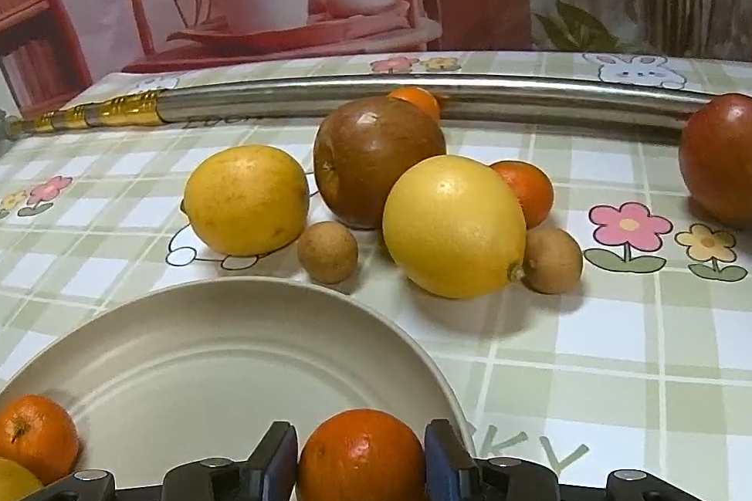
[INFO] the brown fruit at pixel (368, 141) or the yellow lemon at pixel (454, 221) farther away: the brown fruit
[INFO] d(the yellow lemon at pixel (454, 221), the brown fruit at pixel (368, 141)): 6 centimetres
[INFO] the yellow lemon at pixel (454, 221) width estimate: 6 centimetres
